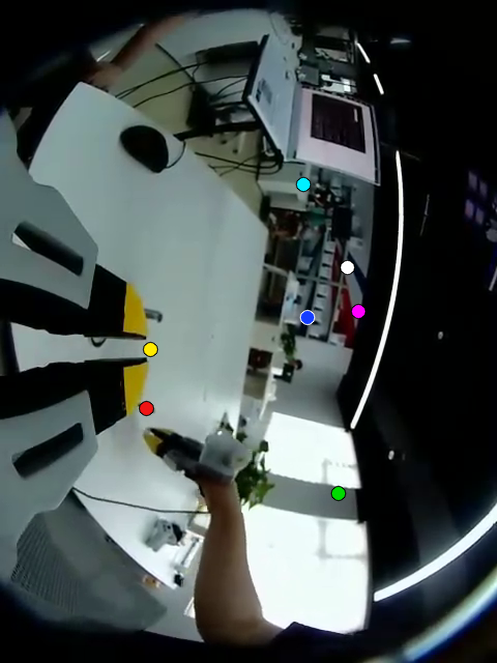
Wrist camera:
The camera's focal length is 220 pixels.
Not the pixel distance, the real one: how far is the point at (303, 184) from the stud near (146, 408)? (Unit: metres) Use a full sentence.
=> The distance separating the point at (303, 184) and the stud near (146, 408) is roughly 3.52 metres.
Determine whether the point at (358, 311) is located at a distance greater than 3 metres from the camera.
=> Yes
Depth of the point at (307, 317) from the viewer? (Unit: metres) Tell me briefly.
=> The camera depth at the point at (307, 317) is 5.66 metres.
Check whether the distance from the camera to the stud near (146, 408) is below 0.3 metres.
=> No
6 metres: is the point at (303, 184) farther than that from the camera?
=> No
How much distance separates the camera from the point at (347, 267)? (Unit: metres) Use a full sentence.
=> The camera is separated from the point at (347, 267) by 5.11 metres.
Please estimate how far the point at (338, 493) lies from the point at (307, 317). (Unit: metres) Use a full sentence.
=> The distance from the point at (338, 493) to the point at (307, 317) is 4.31 metres.
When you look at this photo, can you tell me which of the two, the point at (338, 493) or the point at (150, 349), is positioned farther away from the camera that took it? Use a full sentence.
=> From the camera's viewpoint, the farther of the point at (338, 493) and the point at (150, 349) is the point at (338, 493).
